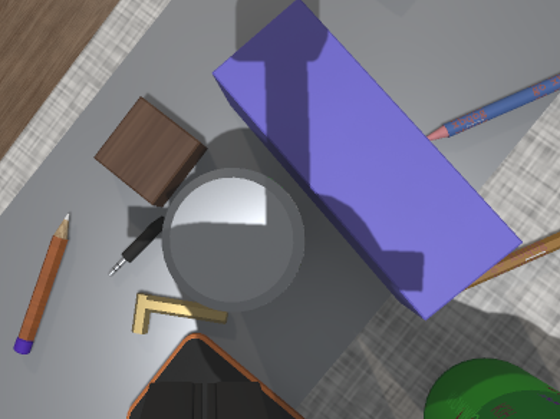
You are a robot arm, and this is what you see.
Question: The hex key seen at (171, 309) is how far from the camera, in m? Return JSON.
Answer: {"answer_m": 0.343}

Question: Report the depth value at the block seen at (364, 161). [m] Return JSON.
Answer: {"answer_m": 0.276}

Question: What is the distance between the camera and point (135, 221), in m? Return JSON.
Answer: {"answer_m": 0.354}

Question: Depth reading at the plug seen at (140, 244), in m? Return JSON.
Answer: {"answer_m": 0.346}

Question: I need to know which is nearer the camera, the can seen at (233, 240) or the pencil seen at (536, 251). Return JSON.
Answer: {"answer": "can"}

